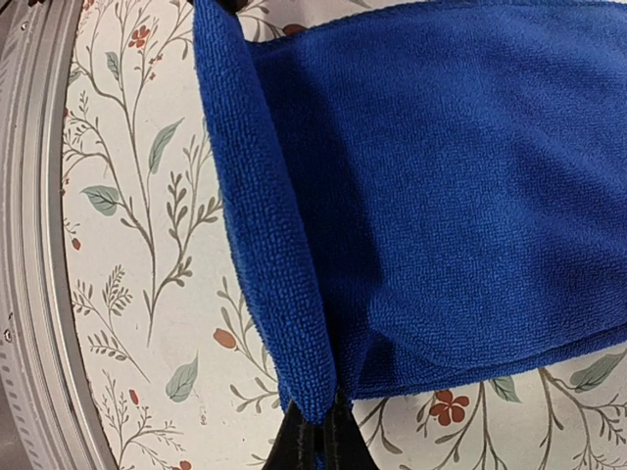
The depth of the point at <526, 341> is 8.9 cm.
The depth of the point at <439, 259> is 10.1 cm.
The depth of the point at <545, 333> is 8.7 cm.
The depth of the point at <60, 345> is 15.4 cm.
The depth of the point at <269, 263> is 8.3 cm.
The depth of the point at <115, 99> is 14.9 cm.
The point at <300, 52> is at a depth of 11.7 cm.
